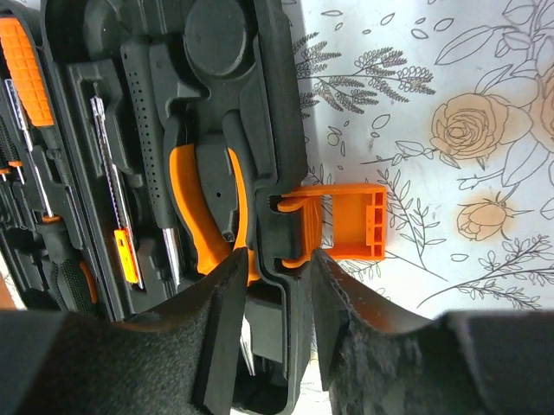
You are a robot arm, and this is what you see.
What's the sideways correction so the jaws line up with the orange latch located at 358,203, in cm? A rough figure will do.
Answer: From here, 4 cm to the right.
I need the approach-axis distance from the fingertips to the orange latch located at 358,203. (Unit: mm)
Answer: 26 mm along the approach axis.
